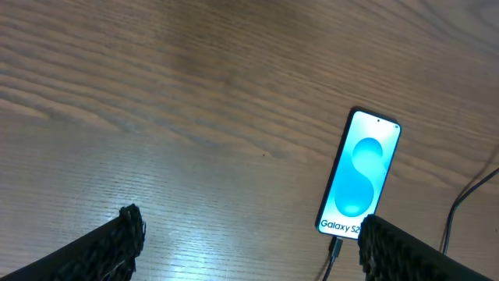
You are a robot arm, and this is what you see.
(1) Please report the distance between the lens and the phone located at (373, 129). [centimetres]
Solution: 31.0 cm
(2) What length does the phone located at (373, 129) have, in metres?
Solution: 0.159 m
